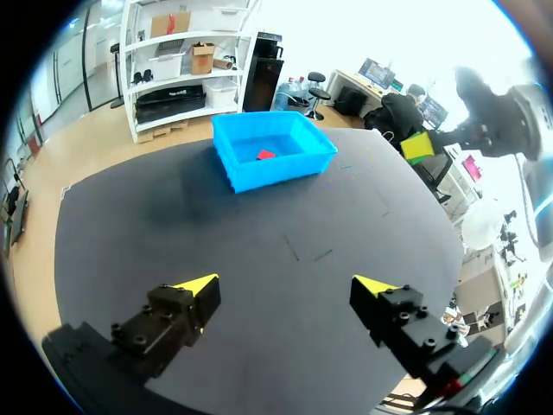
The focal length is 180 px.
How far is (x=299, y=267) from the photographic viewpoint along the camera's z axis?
27.4cm

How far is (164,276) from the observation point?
20.8cm

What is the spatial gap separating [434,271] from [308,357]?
40.2cm

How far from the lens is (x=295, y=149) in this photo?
43.8cm

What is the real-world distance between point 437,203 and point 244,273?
0.767 metres

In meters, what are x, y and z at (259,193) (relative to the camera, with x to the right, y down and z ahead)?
(-0.047, -0.034, 0.335)

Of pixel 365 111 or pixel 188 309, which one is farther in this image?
pixel 365 111

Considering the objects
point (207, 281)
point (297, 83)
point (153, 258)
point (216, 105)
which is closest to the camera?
point (207, 281)

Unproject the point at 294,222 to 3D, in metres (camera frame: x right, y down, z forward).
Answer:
(0.016, 0.019, 0.319)

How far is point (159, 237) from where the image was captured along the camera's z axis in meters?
0.237

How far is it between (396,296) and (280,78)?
94.37 inches

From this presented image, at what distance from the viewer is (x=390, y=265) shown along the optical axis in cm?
32.0

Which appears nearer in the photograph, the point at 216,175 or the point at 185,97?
the point at 216,175

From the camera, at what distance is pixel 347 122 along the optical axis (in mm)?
2450

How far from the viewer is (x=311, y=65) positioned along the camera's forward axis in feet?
5.908

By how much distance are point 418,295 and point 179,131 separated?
74.79 inches

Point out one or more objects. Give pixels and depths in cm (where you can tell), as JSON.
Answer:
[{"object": "box", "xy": [285, 169], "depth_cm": 33.1}, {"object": "red cube", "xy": [265, 155]}]

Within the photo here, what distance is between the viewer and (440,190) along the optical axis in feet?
3.787
